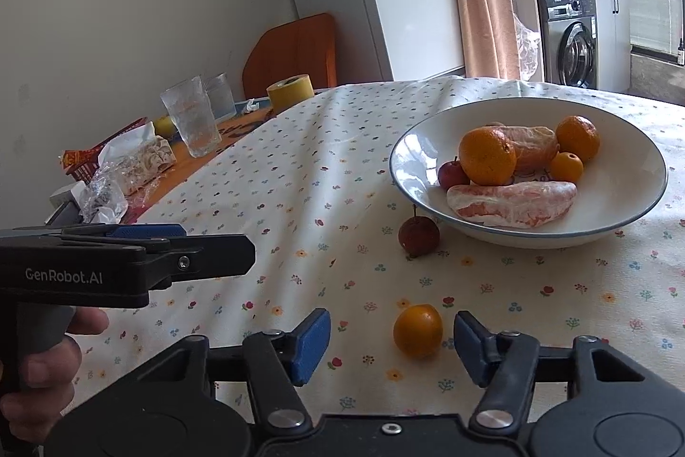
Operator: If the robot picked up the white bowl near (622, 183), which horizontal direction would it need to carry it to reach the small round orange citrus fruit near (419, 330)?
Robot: Left
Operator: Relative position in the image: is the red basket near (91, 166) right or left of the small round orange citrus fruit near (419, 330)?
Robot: Left
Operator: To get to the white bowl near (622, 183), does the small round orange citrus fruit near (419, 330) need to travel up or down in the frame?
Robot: Up
